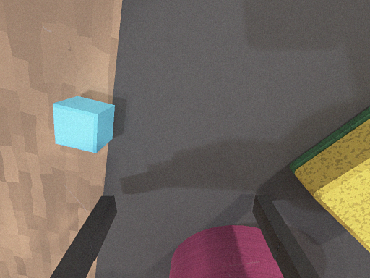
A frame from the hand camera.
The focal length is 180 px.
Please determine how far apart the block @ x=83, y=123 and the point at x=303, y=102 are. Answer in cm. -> About 11.4 centimeters.
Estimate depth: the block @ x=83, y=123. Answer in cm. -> About 8.8 centimeters.
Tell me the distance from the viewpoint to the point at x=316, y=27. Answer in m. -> About 0.084 meters.
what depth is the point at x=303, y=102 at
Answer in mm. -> About 98 millimeters.
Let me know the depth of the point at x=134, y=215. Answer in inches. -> About 5.5 inches.
